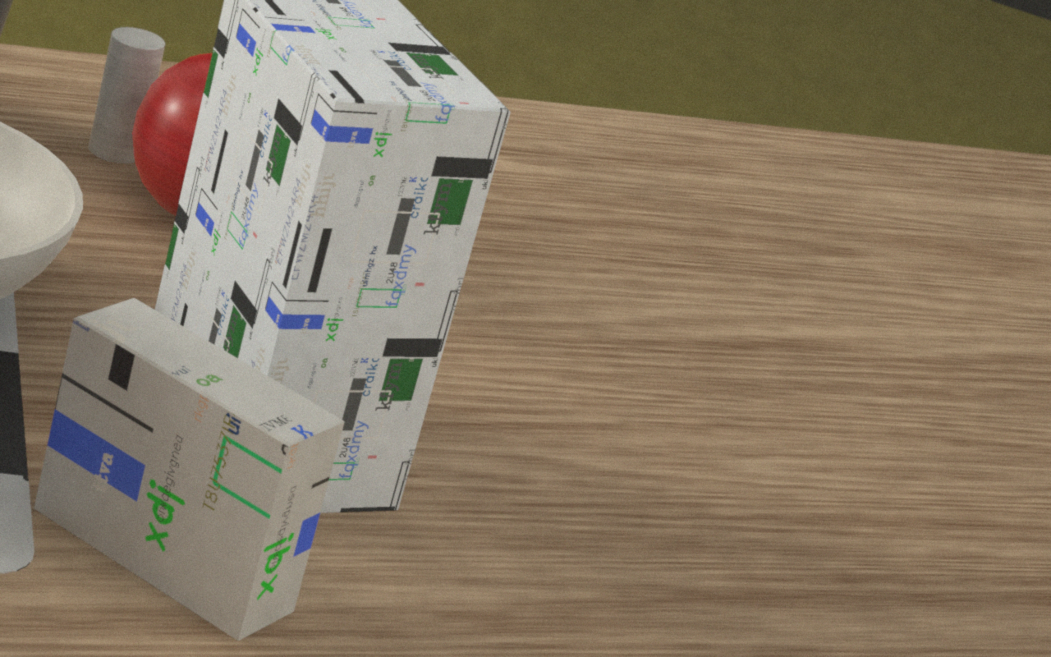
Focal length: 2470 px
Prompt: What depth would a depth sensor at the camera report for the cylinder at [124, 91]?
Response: Estimated at 1055 mm.

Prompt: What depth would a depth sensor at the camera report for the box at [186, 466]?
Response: Estimated at 767 mm.

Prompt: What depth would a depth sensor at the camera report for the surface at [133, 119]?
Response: Estimated at 1062 mm.

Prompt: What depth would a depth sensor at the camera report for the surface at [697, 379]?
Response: Estimated at 1032 mm.

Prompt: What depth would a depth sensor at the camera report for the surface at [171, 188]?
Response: Estimated at 1004 mm.

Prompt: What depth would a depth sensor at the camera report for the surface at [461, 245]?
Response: Estimated at 823 mm.

